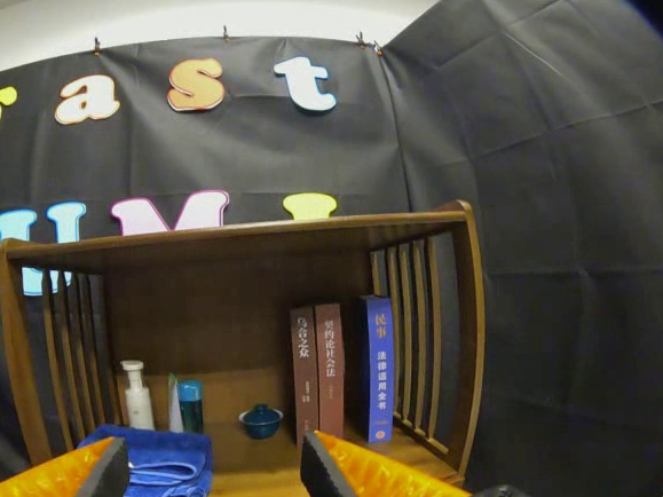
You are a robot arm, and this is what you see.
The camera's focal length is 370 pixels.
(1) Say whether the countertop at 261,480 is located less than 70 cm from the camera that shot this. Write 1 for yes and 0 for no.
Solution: 1
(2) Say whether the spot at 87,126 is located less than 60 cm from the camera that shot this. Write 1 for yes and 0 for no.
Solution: 0
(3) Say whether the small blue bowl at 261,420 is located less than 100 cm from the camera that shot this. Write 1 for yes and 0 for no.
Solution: 1
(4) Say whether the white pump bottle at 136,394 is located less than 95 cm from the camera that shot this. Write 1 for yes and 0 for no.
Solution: 1
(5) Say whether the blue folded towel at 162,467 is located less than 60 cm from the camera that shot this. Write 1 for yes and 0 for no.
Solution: 1
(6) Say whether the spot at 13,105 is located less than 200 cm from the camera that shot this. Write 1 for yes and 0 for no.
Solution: 1
